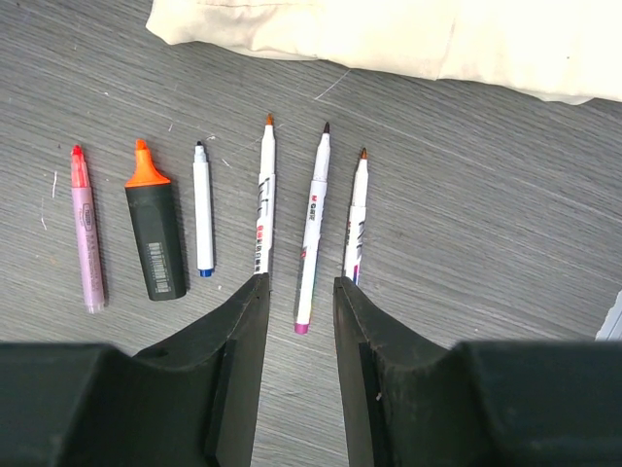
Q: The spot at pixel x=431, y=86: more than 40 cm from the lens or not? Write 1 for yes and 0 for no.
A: 0
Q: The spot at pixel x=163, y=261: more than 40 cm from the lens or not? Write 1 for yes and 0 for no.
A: 0
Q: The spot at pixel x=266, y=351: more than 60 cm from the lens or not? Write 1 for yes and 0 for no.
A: 0
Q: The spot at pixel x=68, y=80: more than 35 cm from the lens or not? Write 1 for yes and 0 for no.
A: 0
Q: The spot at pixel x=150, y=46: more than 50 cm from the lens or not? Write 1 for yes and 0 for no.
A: 0
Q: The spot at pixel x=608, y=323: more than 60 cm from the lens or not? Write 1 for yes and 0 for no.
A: 0
